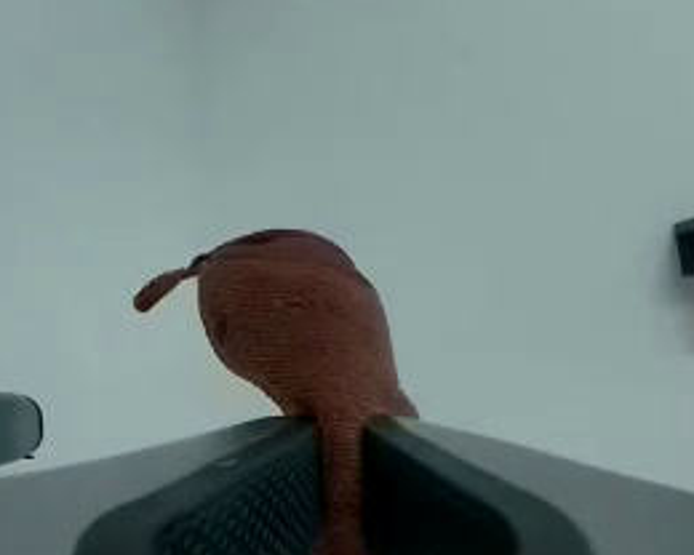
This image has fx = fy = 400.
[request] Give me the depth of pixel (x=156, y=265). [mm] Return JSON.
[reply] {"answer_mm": 873}
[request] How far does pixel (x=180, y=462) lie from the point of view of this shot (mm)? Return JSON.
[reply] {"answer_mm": 80}
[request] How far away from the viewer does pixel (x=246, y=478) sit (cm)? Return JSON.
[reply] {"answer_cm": 8}
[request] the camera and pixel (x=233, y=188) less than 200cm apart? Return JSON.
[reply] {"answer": true}
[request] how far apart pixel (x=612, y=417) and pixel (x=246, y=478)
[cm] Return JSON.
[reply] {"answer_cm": 80}
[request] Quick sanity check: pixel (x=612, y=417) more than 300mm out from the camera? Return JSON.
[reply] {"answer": true}
